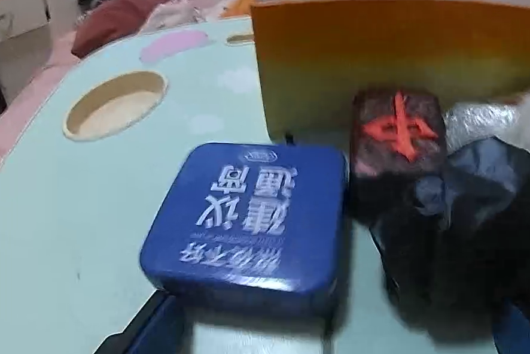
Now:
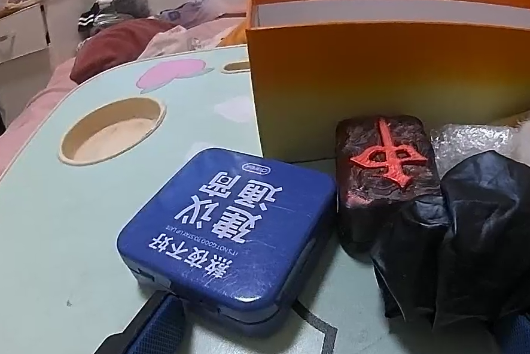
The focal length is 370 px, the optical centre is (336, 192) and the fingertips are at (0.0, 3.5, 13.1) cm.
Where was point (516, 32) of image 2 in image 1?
[520, 10]
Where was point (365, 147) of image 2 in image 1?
[379, 119]
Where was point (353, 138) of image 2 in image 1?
[368, 110]
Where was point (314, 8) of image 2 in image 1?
out of view
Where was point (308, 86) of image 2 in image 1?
[311, 60]
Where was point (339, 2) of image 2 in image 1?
out of view
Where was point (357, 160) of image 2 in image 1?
[369, 132]
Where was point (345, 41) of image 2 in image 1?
[345, 17]
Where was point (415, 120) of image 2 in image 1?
[430, 95]
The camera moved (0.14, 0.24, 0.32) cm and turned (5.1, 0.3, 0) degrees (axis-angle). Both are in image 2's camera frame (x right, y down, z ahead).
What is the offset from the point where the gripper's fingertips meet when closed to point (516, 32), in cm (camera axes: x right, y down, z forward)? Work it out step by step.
In image 1: (520, 10)
Lens distortion: too large to triangulate
Depth by eye: about 14.4 cm
Right of the camera: about 8.3 cm
Down from the camera: about -7.3 cm
From the fingertips = (right, down, depth) - fingertips = (8.3, -7.3, 14.4) - (0.0, 3.5, 13.1) = (8.3, -10.8, 1.3) cm
If I closed now, would that point be between the fingertips? no
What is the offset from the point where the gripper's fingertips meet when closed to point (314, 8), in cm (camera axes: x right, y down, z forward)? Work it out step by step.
In image 1: out of view, so can't triangulate
Depth by eye: about 23.9 cm
Right of the camera: about -1.6 cm
Down from the camera: about -13.0 cm
From the fingertips = (right, down, depth) - fingertips = (-1.6, -13.0, 23.9) - (0.0, 3.5, 13.1) = (-1.6, -16.5, 10.8) cm
If I closed now, would that point be between the fingertips? no
